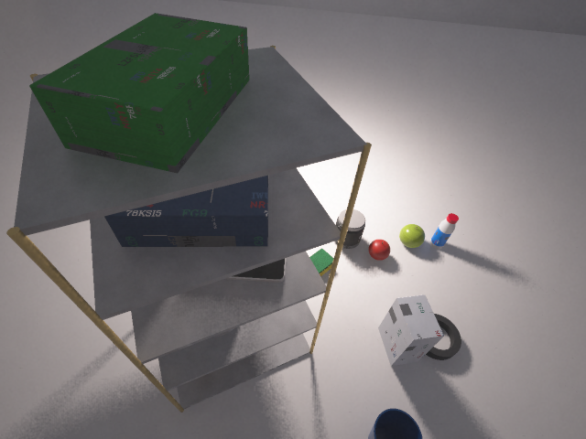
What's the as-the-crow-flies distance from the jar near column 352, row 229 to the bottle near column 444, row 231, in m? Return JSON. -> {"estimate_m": 0.276}
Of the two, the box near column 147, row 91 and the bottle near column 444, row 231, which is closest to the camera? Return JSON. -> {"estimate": "box"}
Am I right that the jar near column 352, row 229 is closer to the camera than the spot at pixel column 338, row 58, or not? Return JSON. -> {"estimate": true}
